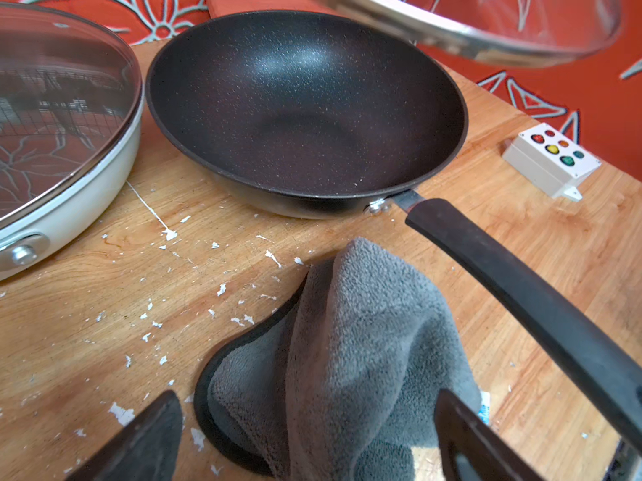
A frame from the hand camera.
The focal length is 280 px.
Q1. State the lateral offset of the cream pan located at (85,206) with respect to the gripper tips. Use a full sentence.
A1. The horizontal offset in the image from the tool tip to the cream pan located at (85,206) is 15.8 centimetres left.

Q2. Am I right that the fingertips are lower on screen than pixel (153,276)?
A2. Yep.

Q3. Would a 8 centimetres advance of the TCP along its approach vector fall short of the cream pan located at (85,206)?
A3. yep

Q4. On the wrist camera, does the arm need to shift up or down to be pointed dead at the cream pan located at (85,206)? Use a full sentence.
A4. In the camera picture, the jaws need to travel toward the cream pan located at (85,206) by going up.

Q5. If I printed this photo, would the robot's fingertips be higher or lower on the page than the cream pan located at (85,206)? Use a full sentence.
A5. In the photo, the robot's fingertips appear lower than the cream pan located at (85,206).

